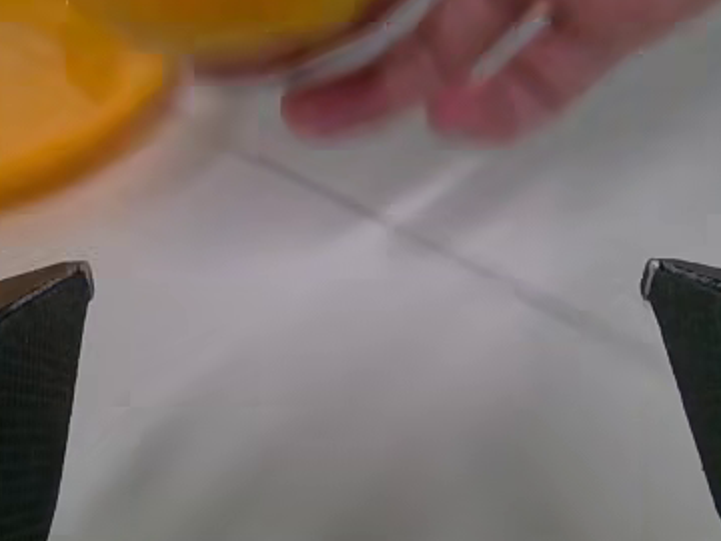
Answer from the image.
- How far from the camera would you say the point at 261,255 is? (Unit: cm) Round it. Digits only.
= 24
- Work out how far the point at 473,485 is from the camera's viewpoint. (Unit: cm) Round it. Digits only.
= 18
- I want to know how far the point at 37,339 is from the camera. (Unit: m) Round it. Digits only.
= 0.08
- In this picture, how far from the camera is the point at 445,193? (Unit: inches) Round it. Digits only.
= 11
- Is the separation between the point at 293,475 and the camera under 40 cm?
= yep
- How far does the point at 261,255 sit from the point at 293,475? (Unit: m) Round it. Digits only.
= 0.08
